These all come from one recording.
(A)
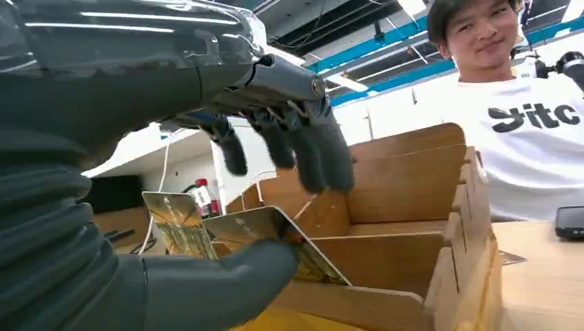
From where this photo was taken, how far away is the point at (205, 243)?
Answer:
17.4 centimetres
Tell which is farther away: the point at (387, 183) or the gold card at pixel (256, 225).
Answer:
the point at (387, 183)
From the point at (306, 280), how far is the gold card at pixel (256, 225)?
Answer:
3.9 centimetres
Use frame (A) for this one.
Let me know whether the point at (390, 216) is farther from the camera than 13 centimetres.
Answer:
yes
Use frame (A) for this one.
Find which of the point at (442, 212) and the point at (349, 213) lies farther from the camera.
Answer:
the point at (349, 213)
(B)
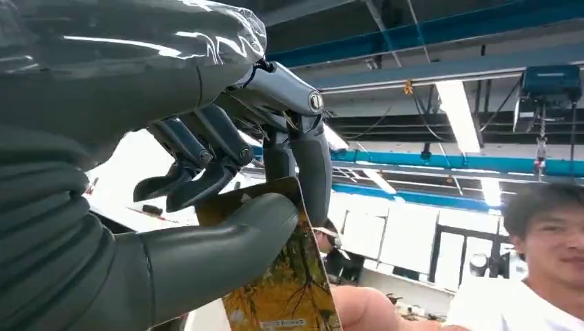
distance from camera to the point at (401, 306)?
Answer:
236.9 centimetres
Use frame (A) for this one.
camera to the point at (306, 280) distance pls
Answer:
13.9 centimetres
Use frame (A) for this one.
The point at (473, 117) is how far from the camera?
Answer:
69.1 centimetres
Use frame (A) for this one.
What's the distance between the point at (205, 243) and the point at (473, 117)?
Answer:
71.8 centimetres
